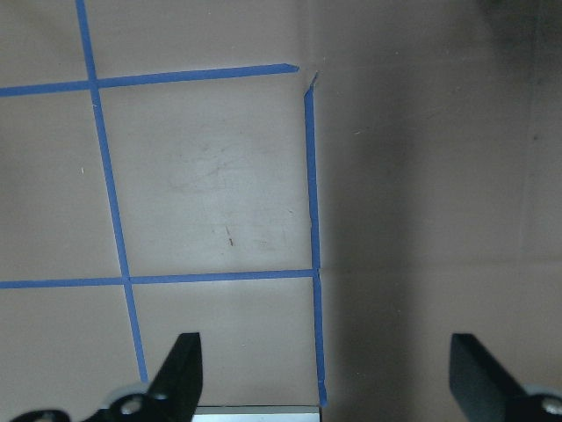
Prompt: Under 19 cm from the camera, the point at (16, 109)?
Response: No

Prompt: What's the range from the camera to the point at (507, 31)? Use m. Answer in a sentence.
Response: Looking through the camera, the point at (507, 31) is about 0.42 m away.

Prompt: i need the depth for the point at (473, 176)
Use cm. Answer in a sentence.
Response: Relative to the camera, the point at (473, 176) sits at a depth of 46 cm.

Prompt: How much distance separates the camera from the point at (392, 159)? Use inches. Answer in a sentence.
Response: From the lens, the point at (392, 159) is about 18 in away.

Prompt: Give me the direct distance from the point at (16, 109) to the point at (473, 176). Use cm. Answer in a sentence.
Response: The actual distance between the point at (16, 109) and the point at (473, 176) is close to 53 cm.

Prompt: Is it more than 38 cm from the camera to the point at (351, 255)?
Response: Yes

